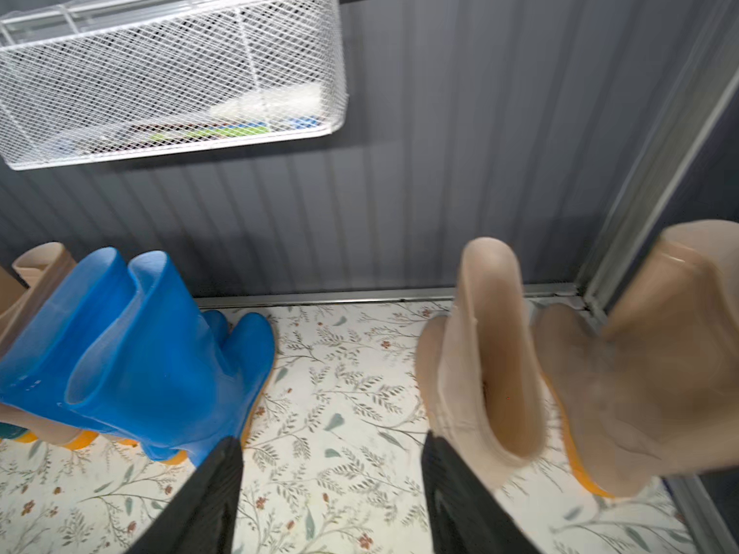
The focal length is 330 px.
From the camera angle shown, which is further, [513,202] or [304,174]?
[513,202]

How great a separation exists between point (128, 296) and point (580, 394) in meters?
0.53

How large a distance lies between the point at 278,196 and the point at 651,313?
0.46m

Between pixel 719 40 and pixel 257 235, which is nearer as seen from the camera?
pixel 719 40

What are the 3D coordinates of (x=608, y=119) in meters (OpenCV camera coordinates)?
(0.293, -0.182, 0.436)

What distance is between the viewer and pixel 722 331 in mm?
252

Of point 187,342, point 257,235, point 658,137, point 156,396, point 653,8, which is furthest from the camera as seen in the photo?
point 257,235

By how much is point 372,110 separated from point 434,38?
9.8cm

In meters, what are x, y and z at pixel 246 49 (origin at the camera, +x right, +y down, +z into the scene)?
(-0.106, -0.181, 0.266)

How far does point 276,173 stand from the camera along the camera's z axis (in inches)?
18.95

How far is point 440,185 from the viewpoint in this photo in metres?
0.50

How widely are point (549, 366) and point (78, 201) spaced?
0.79 metres

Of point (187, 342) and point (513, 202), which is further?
point (513, 202)

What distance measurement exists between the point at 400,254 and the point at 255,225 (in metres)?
0.26

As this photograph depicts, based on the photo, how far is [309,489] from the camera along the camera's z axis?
1.398ft

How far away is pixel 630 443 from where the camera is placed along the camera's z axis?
331 mm

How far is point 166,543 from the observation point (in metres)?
0.06

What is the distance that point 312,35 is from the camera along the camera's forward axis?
0.870ft

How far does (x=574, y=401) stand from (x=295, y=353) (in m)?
0.40

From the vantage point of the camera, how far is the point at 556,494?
1.374 ft

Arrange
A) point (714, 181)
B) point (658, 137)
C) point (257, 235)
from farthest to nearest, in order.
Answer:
1. point (257, 235)
2. point (658, 137)
3. point (714, 181)

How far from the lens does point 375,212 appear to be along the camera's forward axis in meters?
0.53

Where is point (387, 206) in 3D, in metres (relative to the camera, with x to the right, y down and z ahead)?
(0.026, -0.105, 0.523)
